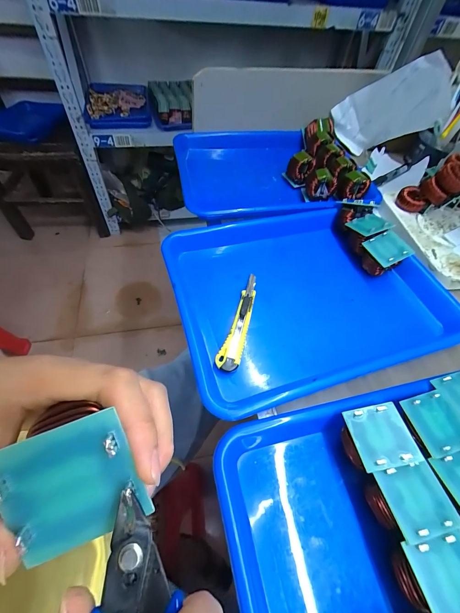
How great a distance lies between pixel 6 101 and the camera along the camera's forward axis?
1260 mm

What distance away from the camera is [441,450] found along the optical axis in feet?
0.724

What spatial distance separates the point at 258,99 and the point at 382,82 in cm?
23.6

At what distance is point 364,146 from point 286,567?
0.729m

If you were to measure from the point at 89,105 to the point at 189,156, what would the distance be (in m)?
0.901

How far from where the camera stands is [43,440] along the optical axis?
0.096 metres

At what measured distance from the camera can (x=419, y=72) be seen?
497 millimetres

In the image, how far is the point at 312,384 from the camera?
262 millimetres

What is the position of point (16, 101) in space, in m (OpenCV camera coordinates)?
(-0.984, -0.944, 1.255)

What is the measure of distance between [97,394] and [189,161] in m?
0.579

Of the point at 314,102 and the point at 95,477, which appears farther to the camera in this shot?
the point at 314,102

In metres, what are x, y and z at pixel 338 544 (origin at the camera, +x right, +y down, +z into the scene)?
(0.086, 0.189, 0.217)

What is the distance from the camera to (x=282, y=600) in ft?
0.638

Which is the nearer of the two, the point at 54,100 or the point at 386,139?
the point at 386,139

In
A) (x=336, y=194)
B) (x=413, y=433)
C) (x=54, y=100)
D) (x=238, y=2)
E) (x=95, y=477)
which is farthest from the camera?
(x=54, y=100)

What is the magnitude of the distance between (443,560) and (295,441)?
0.385 feet

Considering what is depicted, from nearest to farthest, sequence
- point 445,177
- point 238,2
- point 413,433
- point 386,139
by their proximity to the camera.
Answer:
point 413,433 < point 445,177 < point 386,139 < point 238,2

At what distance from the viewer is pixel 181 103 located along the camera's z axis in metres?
1.066

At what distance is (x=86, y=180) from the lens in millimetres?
1214

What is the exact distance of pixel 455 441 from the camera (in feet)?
0.743

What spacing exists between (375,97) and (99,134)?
1001 mm

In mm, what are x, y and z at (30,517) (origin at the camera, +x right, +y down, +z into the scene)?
(-71, 75, 97)

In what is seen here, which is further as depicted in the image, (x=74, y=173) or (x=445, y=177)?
(x=74, y=173)
